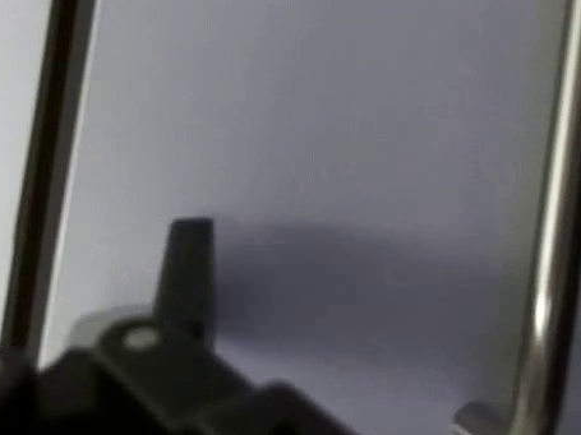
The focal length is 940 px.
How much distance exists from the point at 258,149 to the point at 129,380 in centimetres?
6.3

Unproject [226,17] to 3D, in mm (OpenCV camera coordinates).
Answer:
(-11, -35, 163)

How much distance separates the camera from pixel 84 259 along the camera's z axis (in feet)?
0.53

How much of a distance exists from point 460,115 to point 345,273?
0.115 feet

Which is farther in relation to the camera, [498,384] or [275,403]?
[498,384]

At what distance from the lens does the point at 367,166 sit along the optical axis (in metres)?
0.17

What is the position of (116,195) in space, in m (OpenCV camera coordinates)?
(-0.030, -0.004, 0.162)

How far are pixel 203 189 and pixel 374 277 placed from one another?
0.111ft

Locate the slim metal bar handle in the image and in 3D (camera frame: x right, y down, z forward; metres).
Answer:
(567, 179), at (0.041, -0.006, 0.140)

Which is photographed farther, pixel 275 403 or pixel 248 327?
pixel 248 327

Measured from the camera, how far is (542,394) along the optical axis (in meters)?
0.14

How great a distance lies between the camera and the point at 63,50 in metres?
0.20

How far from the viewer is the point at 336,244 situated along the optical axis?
0.17 metres

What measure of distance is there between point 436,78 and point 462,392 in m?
0.06

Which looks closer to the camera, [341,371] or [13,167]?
[341,371]

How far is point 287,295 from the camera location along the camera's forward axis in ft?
0.54

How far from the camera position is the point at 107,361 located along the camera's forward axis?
0.11 m

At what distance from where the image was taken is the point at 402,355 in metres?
0.17
